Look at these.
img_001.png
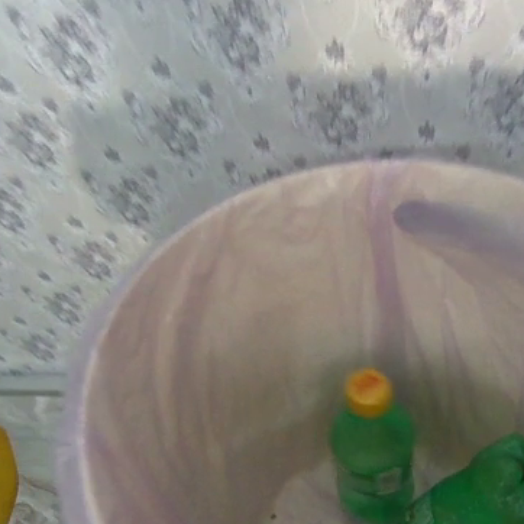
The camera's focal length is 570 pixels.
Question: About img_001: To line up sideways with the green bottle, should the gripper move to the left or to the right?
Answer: right

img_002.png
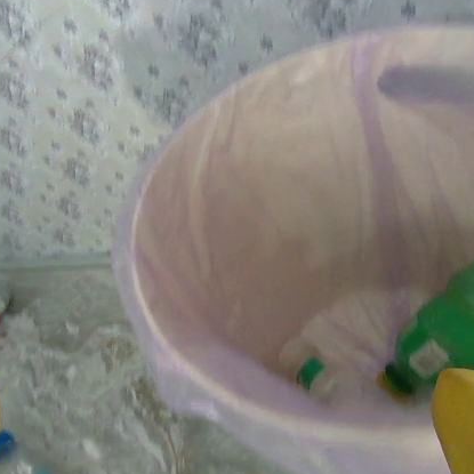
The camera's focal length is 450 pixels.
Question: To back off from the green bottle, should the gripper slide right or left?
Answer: left

